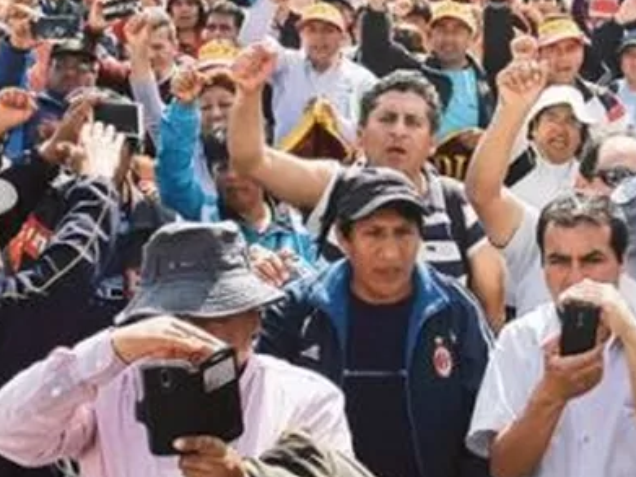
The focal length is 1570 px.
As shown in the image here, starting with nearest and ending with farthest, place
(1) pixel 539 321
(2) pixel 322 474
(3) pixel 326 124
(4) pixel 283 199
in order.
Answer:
(2) pixel 322 474, (1) pixel 539 321, (4) pixel 283 199, (3) pixel 326 124

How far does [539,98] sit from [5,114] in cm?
198

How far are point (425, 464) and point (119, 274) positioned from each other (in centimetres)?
147

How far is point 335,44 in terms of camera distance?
8.19m

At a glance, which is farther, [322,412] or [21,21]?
[21,21]

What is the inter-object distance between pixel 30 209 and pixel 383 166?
107cm

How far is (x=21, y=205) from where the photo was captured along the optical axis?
4.62m

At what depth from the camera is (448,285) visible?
4.00 m

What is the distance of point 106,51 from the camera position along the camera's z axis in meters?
8.85

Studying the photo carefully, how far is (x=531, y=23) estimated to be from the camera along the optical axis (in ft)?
34.2

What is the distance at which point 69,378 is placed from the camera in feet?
10.3

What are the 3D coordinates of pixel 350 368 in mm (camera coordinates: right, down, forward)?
(81, 323, 3895)

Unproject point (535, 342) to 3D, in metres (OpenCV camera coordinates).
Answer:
(0.51, 0.25, 3.66)

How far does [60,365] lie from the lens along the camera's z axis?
10.3 ft

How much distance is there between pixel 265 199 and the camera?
522 cm

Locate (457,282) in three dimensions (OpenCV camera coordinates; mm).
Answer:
(370, 116, 4136)

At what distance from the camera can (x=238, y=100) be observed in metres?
4.78

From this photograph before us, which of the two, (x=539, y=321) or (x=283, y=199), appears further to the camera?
(x=283, y=199)

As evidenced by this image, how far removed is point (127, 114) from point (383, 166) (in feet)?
2.61

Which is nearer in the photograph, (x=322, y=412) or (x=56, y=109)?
(x=322, y=412)

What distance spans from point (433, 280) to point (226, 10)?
644 centimetres

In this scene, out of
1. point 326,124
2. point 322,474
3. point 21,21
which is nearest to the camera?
point 322,474

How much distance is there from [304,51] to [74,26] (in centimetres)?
183
